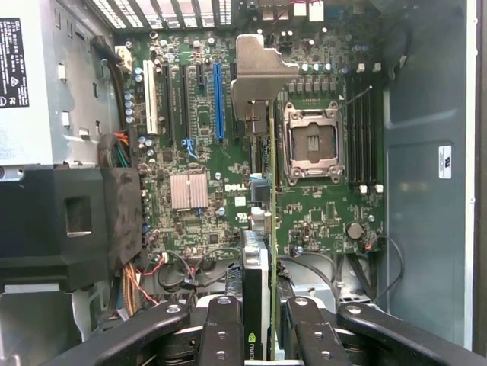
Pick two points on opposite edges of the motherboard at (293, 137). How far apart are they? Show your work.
Real size ≈ 30.6 cm
Edges: (135, 148), (381, 131)
Size in the image = sqrt((381 - 135)^2 + (148 - 131)^2) = 247 px
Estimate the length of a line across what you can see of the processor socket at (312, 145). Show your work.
Real size ≈ 8.3 cm
Edges: (311, 110), (314, 177)
Size in the image = sqrt((314 - 311)^2 + (177 - 110)^2) = 67 px
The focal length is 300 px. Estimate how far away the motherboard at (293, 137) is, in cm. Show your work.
Distance = focal length * real size / size in the image = 300 * 30.6 / 247 = 37.2 cm
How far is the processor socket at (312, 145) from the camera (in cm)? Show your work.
Distance = focal length * real size / size in the image = 300 * 8.3 / 67 = 37.2 cm
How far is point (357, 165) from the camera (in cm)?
37.7
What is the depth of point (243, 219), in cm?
38.0
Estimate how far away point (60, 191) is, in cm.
22.7
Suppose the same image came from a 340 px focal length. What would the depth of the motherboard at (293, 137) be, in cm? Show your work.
Distance = focal length * real size / size in the image = 340 * 30.6 / 247 = 42.1 cm
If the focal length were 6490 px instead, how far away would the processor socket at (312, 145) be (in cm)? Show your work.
Distance = focal length * real size / size in the image = 6490 * 8.3 / 67 = 804.0 cm
